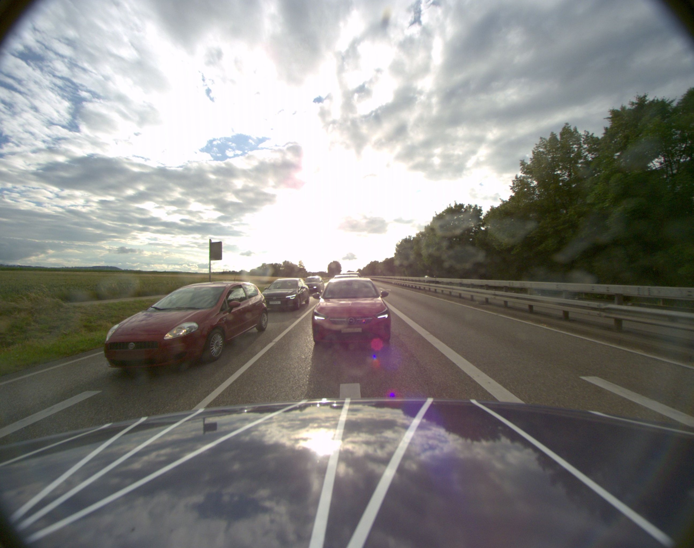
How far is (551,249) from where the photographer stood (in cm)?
2008

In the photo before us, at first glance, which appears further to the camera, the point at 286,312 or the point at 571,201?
the point at 571,201

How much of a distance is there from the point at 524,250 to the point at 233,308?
2809cm

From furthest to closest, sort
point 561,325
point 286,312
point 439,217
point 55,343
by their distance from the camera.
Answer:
1. point 439,217
2. point 286,312
3. point 55,343
4. point 561,325

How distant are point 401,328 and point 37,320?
39.2ft

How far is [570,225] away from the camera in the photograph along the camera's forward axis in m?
17.8

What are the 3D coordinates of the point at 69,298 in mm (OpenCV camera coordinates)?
(-14264, 1110, 12447)

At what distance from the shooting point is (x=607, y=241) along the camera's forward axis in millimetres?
16109

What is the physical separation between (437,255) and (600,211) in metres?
29.6

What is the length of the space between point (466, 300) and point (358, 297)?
928 centimetres

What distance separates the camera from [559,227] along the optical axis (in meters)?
18.4

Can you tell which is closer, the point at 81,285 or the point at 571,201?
the point at 81,285

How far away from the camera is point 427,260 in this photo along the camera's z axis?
49.6m

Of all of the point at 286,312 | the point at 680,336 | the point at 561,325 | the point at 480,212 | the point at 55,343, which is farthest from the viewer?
the point at 480,212

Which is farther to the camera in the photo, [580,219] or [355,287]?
[580,219]

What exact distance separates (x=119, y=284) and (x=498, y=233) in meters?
32.1

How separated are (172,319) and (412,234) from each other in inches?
2837

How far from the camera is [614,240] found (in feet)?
51.7

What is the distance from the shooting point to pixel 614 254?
1632 centimetres

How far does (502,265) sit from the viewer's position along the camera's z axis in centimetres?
2788

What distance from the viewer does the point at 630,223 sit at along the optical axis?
13314 millimetres

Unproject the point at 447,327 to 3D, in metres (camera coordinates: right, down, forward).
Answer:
(2.99, 1.53, 7.33)

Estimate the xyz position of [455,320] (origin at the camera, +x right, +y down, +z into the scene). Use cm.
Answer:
(369, 149, 837)
